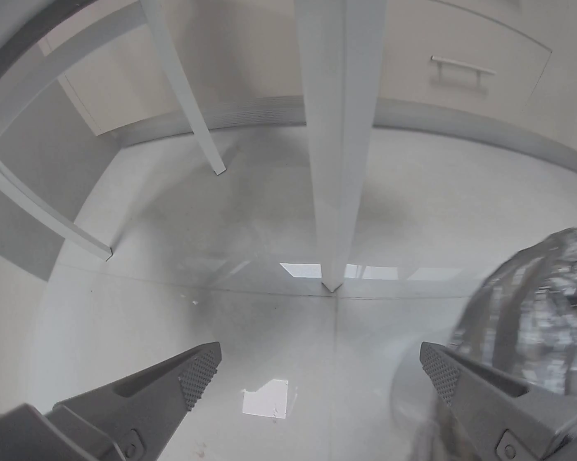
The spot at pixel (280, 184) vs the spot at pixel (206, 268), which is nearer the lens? The spot at pixel (206, 268) is closer.
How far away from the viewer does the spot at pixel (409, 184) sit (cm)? I'd estimate 40.9 centimeters.
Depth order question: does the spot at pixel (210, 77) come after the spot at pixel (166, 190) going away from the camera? No
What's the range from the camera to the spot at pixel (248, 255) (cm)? 37.3 centimeters.
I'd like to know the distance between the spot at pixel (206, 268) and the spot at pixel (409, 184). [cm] I'd say 44.0 centimeters.
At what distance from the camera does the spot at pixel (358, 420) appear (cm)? It's about 21.6 centimeters away.
